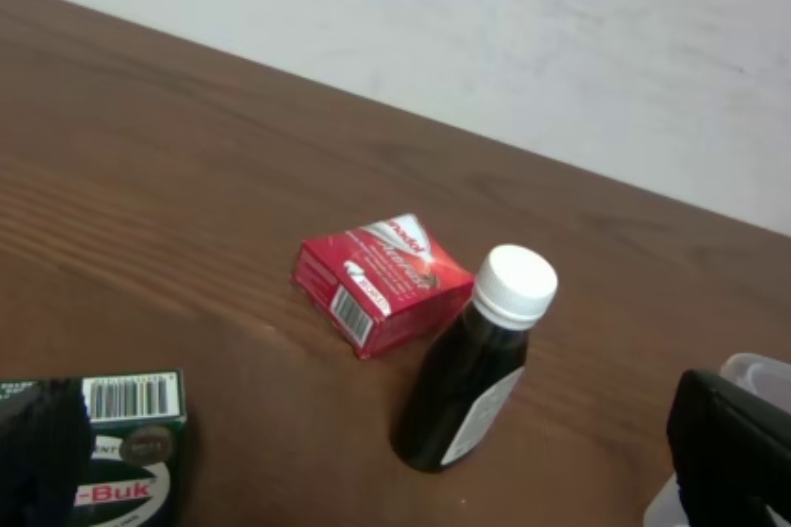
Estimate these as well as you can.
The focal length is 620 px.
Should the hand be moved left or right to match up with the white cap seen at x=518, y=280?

Right, that's it.

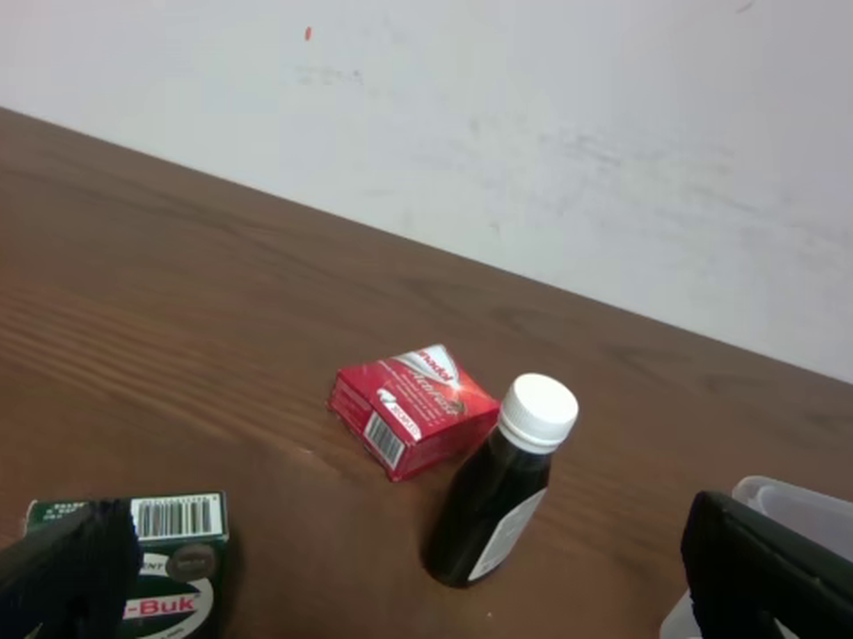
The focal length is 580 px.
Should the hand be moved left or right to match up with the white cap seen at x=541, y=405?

Right, that's it.

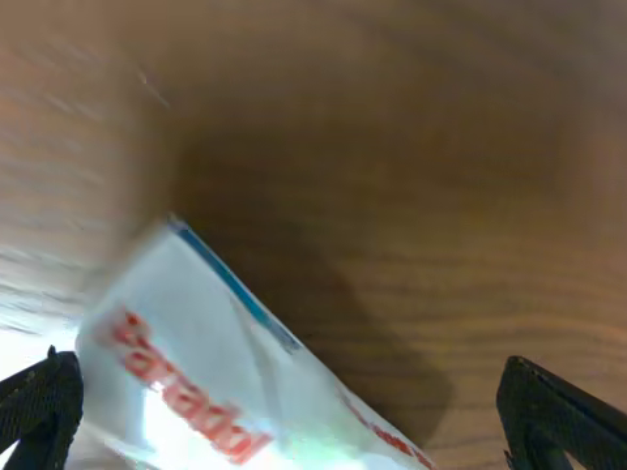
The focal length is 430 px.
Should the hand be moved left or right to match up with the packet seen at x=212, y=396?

Left, that's it.

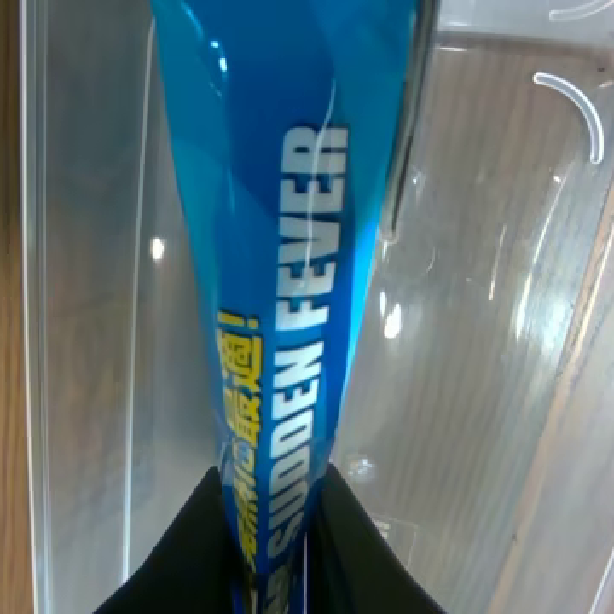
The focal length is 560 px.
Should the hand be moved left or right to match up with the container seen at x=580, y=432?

Right, that's it.

